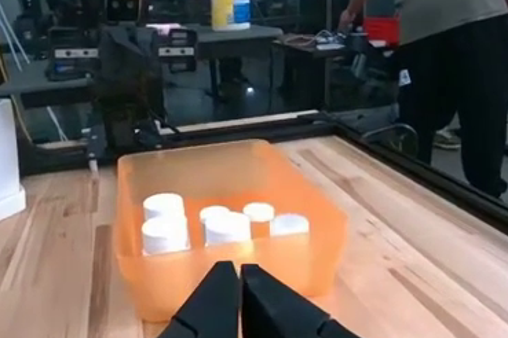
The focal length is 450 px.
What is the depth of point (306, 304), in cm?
8.1
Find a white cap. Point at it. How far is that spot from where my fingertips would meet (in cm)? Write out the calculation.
Where the fingertips would meet: pixel (241, 279), depth ≈ 10.9 cm
White cap: pixel (163, 204), depth ≈ 37.5 cm
Forward = object depth - fingertip depth = 37.5 - 10.9 = 26.6 cm
Right of the fingertips ≈ -4.0 cm
Down from the fingertips ≈ -1.8 cm
Distance = sqrt(forward^2 + right^2 + down^2) = sqrt(26.6^2 + (-4.0)^2 + (-1.8)^2) = 27.0 cm
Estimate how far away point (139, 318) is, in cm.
37.1
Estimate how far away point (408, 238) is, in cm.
44.9
